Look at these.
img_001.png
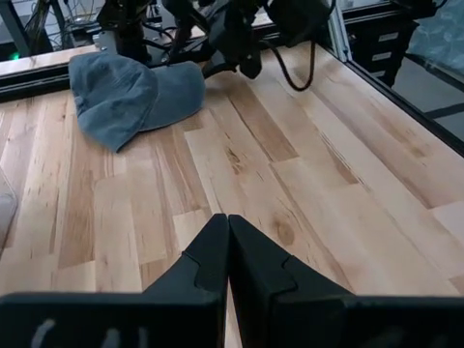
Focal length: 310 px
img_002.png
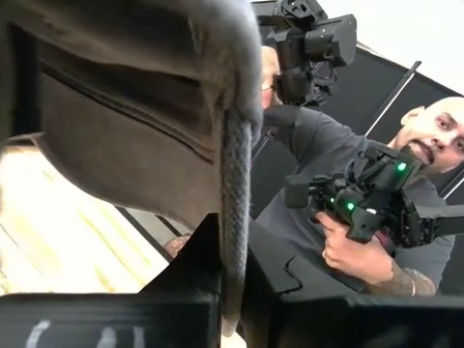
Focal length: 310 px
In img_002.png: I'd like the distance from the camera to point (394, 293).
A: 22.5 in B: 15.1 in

A

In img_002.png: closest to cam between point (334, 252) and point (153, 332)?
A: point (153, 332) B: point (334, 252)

A

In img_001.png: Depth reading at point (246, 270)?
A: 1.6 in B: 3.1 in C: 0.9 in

B

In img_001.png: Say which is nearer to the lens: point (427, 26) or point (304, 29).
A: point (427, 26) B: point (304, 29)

B

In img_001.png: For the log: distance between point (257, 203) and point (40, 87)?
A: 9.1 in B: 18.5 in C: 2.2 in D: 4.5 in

B

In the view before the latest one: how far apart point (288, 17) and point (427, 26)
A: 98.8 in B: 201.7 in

A

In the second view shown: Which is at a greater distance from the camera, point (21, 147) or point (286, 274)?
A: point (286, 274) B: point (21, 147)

B

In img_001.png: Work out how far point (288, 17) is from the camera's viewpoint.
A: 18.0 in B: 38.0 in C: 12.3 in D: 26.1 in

A

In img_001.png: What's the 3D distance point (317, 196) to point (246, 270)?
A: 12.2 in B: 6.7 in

A

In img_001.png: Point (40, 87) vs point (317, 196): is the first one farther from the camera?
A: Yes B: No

A

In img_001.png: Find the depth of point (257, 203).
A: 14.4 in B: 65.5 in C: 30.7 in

A

